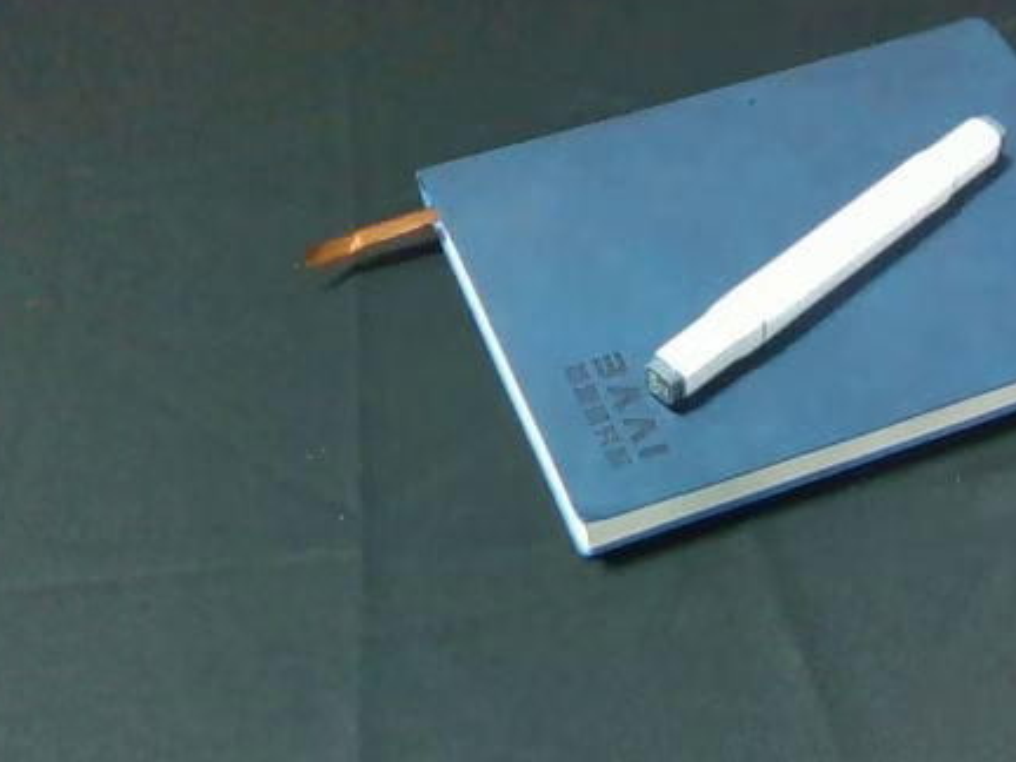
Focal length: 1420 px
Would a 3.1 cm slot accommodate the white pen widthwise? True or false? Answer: True.
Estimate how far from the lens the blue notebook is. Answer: 44.5 cm.
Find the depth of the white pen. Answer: 44.0 cm.
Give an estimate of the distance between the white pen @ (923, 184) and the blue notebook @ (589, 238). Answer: 10.4 cm.
